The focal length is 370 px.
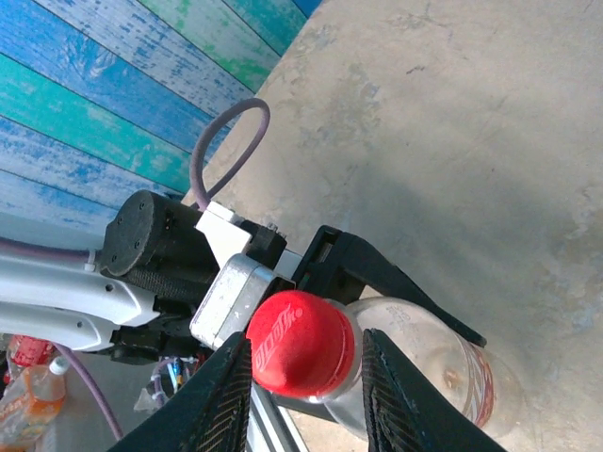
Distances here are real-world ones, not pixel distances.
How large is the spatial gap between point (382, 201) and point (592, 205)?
0.589ft

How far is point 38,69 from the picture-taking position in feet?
1.66

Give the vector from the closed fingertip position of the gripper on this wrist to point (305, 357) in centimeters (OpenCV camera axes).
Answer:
(0.0, 0.5, 0.9)

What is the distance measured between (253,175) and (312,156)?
0.359ft

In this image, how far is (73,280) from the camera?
0.830 feet

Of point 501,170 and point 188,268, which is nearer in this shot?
point 188,268

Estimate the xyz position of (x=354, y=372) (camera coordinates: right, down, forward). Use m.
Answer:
(0.017, 0.048, 0.119)

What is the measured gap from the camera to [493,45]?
0.37 metres

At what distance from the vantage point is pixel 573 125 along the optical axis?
0.30 meters

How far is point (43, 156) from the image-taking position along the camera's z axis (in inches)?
22.46

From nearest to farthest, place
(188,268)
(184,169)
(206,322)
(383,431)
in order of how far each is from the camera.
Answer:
1. (383,431)
2. (206,322)
3. (188,268)
4. (184,169)

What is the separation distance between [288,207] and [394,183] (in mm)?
148

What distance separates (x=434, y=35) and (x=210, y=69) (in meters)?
0.37

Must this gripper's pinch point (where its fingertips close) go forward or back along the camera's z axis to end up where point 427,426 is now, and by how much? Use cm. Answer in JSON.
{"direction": "back", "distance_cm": 4.2}

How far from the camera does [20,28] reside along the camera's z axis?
47.3cm

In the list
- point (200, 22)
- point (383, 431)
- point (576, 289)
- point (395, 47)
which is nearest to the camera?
point (383, 431)

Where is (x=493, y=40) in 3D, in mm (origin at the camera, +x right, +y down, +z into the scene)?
(194, -187, 371)

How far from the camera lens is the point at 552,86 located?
0.32m

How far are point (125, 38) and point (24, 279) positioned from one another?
43.6 centimetres

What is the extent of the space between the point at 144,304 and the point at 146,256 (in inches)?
3.18

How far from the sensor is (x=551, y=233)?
0.29 m

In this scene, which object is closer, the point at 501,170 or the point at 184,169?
the point at 501,170

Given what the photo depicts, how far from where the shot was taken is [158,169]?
0.68 meters

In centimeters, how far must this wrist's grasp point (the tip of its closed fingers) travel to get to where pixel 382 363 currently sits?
2.6

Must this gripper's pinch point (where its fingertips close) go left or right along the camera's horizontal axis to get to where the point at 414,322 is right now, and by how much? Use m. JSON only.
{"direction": "right", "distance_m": 0.047}

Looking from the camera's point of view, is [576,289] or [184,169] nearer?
[576,289]

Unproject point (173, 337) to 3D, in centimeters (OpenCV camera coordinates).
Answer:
(-15.4, 13.7, 44.3)
